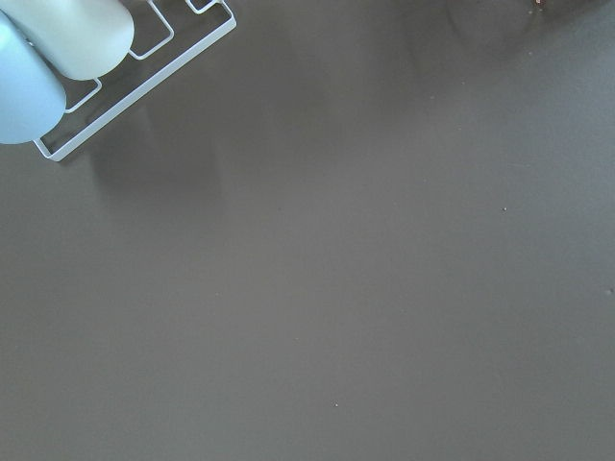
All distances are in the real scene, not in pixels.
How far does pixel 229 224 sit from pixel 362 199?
0.128 meters

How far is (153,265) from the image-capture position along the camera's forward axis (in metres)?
0.425

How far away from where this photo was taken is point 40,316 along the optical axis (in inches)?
16.82

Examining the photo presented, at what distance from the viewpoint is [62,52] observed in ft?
1.100

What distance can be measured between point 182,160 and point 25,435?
29.8cm

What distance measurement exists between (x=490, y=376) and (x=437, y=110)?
24.6 cm

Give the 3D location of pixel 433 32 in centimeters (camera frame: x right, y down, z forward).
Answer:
(12.0, -19.3, 42.8)

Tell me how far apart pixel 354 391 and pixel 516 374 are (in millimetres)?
143

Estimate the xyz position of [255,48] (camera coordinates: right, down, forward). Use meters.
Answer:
(-0.052, -0.181, 0.439)

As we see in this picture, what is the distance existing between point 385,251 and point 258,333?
0.457ft

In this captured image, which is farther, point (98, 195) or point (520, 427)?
point (98, 195)

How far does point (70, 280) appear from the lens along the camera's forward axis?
42.9 cm

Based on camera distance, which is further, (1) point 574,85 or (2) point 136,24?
(2) point 136,24

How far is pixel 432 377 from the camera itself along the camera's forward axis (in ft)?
1.299

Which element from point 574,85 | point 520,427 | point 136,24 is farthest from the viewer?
point 136,24

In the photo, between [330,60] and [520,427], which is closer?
[520,427]

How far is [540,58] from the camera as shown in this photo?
41.8 centimetres

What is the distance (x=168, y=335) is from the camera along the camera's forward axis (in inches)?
16.42

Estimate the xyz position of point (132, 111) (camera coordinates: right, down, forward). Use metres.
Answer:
(-0.174, -0.120, 0.442)

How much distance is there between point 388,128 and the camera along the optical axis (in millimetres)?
422

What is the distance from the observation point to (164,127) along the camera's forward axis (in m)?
0.438

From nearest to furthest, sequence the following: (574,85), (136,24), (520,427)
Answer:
(520,427) → (574,85) → (136,24)

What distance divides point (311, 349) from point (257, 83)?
0.849 ft
